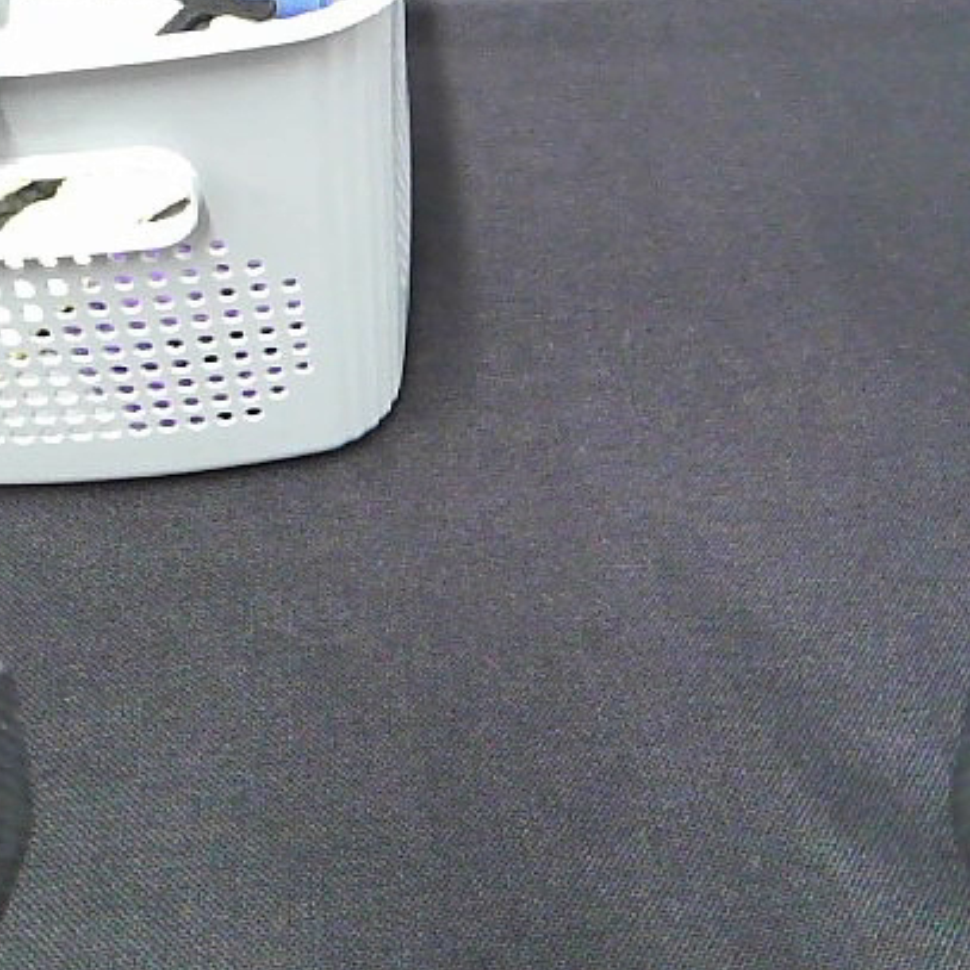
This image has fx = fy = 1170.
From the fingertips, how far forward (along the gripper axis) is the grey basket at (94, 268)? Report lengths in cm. 25.5 centimetres
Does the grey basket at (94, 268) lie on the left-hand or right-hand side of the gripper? left
